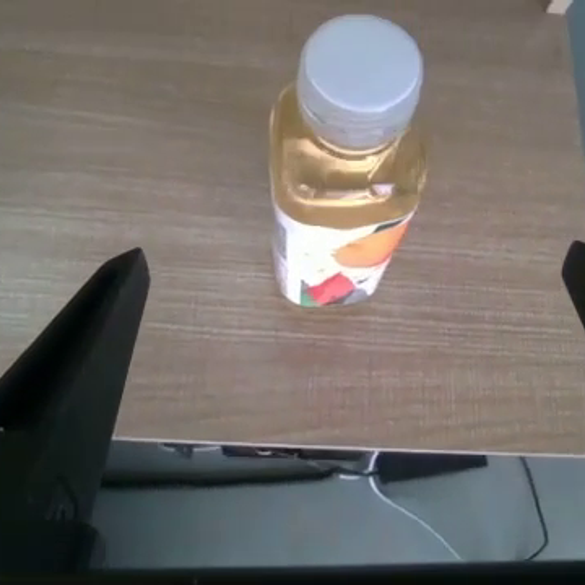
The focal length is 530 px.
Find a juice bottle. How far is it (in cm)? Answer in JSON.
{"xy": [346, 194], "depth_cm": 19.6}
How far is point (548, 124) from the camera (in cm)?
38.3
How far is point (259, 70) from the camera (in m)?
0.372
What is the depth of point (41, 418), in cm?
7.3
